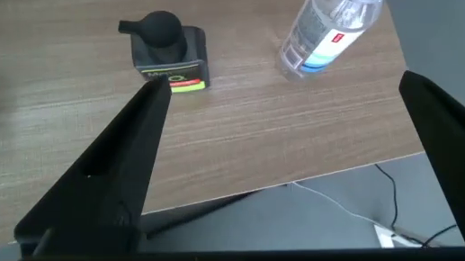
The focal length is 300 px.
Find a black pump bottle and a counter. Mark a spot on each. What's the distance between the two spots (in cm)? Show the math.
Black pump bottle: at (169, 51), depth: about 22.8 cm
Counter: at (64, 144), depth: about 32.2 cm
Gap across the image: about 16.8 cm
Depth gap = 32.2 - 22.8 = 9.4 cm
Distance = sqrt(gap across the image^2 + depth gap^2) = sqrt(16.8^2 + 9.4^2) = 19.3 cm
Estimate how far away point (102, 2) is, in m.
0.358
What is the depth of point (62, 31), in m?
0.345
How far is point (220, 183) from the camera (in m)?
0.338
